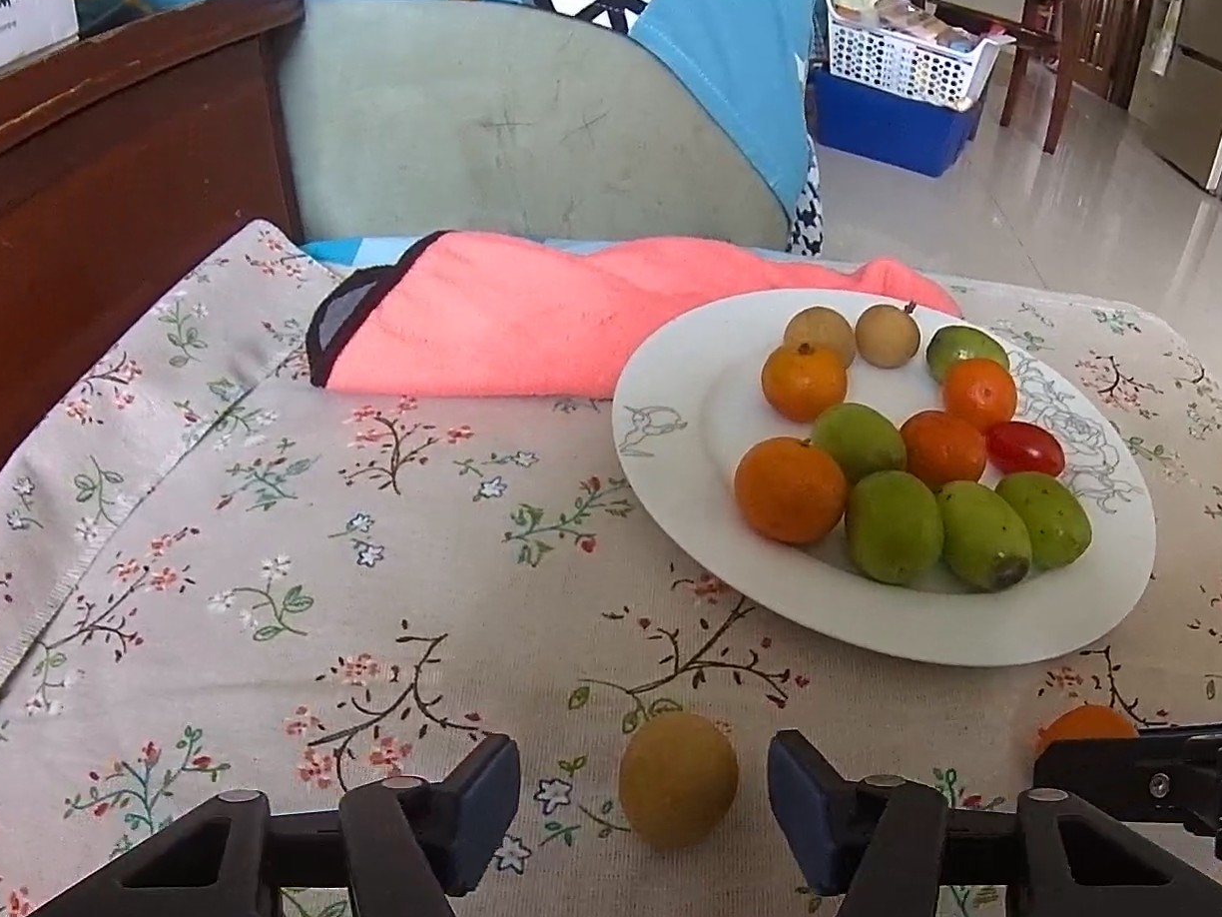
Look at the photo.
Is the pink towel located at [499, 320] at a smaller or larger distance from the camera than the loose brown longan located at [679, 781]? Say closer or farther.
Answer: farther
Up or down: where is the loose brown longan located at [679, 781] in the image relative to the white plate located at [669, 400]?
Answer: down
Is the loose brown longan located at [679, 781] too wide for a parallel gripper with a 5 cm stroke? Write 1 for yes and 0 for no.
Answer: 0
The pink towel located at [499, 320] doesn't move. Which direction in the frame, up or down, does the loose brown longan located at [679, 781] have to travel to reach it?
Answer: up
